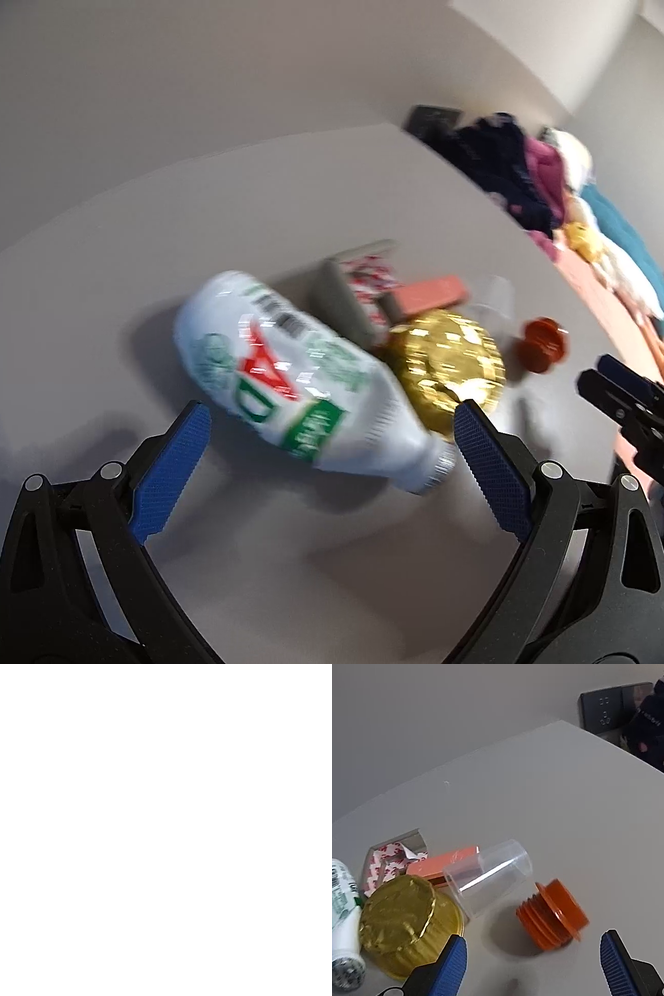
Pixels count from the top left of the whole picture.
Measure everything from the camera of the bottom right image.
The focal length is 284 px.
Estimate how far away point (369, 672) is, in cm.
25.2
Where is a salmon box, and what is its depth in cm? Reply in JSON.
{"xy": [446, 862], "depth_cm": 22.4}
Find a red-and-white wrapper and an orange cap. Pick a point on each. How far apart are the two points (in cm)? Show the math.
Red-and-white wrapper: pixel (391, 858), depth ~ 23.1 cm
Orange cap: pixel (552, 913), depth ~ 16.0 cm
Offset across the image ~ 14.3 cm
Depth offset = 23.1 - 16.0 = 7.1 cm
Straight-line distance = sqrt(offset across the image**2 + depth offset**2) = sqrt(14.3**2 + 7.1**2) = 16.0 cm
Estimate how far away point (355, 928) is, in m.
0.183
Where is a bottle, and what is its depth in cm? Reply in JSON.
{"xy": [333, 913], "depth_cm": 19.4}
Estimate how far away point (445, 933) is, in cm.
18.4
